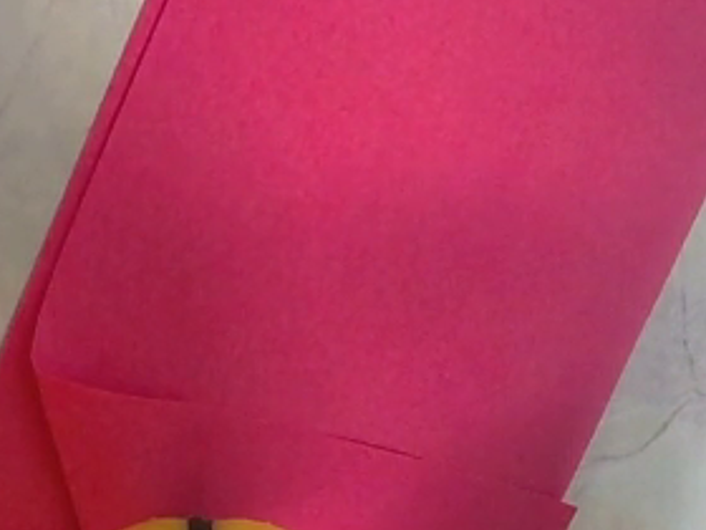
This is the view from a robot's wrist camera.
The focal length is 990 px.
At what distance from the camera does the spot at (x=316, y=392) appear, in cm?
The depth is 10.1 centimeters.
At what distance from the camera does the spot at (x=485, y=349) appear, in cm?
The depth is 12.1 centimeters.
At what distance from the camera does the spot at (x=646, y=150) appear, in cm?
The depth is 13.4 centimeters.
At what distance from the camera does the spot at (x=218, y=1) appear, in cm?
The depth is 7.6 centimeters.
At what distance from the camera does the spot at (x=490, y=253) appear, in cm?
The depth is 11.5 centimeters.
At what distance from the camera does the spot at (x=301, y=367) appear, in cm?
The depth is 9.8 centimeters.
